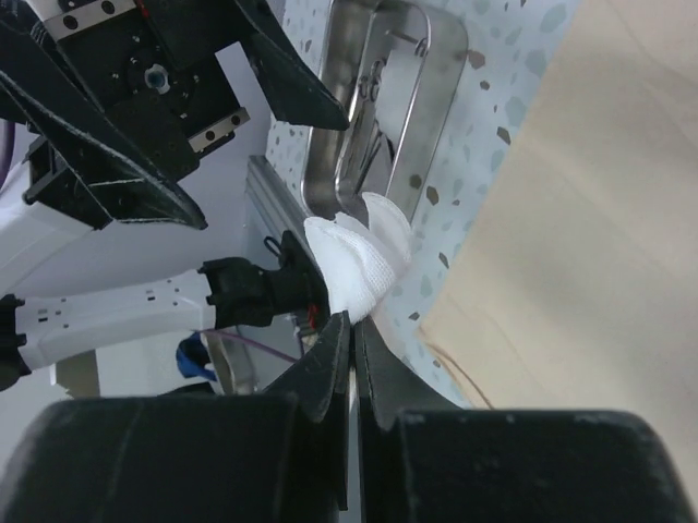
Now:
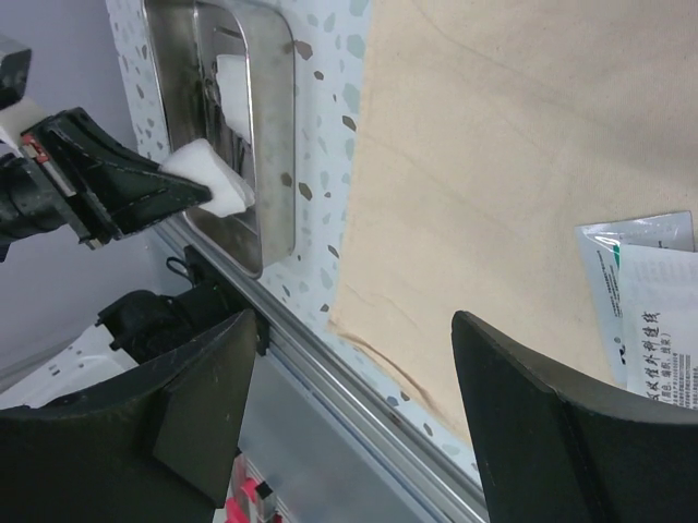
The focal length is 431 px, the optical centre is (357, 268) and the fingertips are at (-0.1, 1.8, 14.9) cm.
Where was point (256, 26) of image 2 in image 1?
[441, 29]
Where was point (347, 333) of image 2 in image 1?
[434, 344]
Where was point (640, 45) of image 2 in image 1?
out of view
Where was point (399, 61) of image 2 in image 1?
[584, 79]
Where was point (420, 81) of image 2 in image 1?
[601, 101]
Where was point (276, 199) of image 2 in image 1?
[399, 199]
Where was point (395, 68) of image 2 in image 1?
[576, 85]
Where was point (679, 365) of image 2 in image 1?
out of view
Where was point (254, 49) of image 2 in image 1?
[433, 50]
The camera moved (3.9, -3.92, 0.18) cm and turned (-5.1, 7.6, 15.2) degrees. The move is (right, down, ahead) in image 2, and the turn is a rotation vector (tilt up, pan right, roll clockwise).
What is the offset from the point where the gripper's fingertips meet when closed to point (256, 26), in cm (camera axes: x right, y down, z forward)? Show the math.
In image 1: (441, 29)
Lens distortion: small
Corrected for the turn = (441, 29) rotated by (5.1, -7.6, -15.2) degrees = (313, -29)
Disparity in x = 313 - 256 = 57 px
Pixels from centre = 313 - 357 = -44 px
Depth = (focal length · move right - pixels from centre · move ahead) / disparity = (431 · 3.9 - (-44) · 0.18) / 57 = (1680.9 - (-7.92)) / 57 = 1688.82 / 57 = 29.6 cm
Right of the camera ≈ -7.0 cm
Down from the camera ≈ -16.8 cm
Offset = (right, down, depth) - fingertips = (-7.0, -16.8, 29.6) - (-0.1, 1.8, 14.9) = (-6.9, -18.6, 14.7) cm
Between the fingers? no
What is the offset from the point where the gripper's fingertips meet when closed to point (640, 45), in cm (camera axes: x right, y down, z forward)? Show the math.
In image 1: out of view, so can't triangulate
Depth ≈ 16.9 cm
Right of the camera ≈ 11.3 cm
Down from the camera ≈ -8.9 cm
Offset = (right, down, depth) - fingertips = (11.3, -8.9, 16.9) - (-0.1, 1.8, 14.9) = (11.4, -10.7, 2.0) cm
Between the fingers? no
